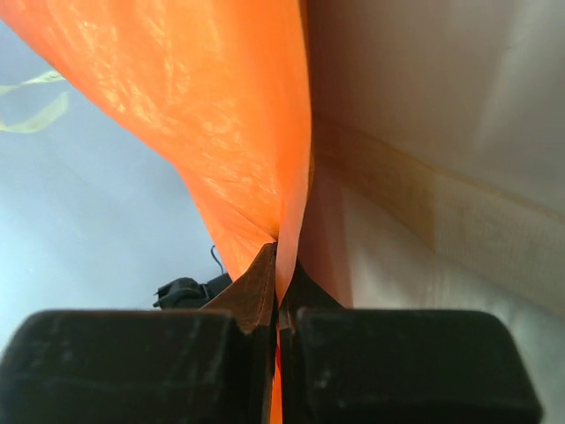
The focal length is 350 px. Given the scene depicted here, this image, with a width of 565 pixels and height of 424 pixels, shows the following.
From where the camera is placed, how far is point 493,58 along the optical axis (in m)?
0.058

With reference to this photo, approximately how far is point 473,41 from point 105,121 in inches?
29.65

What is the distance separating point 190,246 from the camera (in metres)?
0.907

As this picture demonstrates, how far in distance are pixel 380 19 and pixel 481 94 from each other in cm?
3.0

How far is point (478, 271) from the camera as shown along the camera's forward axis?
0.269 feet

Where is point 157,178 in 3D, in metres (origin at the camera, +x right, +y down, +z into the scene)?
(-0.289, -0.075, 0.790)

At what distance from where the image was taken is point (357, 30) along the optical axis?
0.283 ft

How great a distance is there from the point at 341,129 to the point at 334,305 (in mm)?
58

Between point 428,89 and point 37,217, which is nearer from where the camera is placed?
point 428,89

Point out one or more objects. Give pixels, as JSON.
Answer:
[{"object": "orange paper", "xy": [203, 106]}]

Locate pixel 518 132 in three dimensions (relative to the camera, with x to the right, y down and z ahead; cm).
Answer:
(4.1, -1.4, 5.9)

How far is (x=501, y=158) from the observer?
6.4cm

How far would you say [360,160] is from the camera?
4.37 inches

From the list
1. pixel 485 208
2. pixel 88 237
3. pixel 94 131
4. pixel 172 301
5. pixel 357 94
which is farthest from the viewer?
pixel 88 237

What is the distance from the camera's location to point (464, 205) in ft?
0.256

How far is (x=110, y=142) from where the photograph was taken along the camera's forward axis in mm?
710

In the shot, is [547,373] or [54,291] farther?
[54,291]

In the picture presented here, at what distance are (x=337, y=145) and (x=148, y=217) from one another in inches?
30.78
